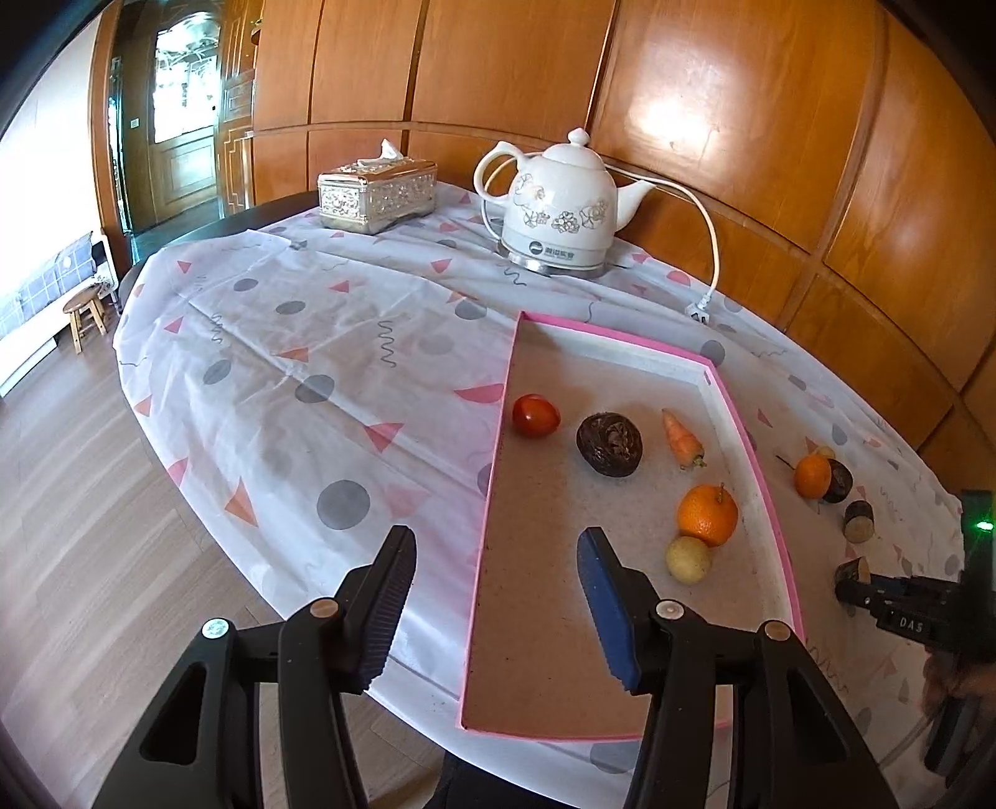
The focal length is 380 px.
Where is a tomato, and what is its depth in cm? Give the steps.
Location: (534, 417)
Edges: (536, 394), (536, 437)
Span in pixels = 437 - 394 = 43 px
Physical span ~ 2.7 cm
Distance = focal length * physical span / span in pixels = 380 * 2.7 / 43 = 23.9 cm
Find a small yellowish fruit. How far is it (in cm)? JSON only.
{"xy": [686, 557], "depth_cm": 18.4}
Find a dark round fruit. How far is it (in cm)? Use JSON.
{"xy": [610, 442], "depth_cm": 22.9}
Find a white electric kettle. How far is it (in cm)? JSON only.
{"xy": [565, 206], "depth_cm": 39.0}
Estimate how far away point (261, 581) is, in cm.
18.7
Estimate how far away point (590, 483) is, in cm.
23.5
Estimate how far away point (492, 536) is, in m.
0.200
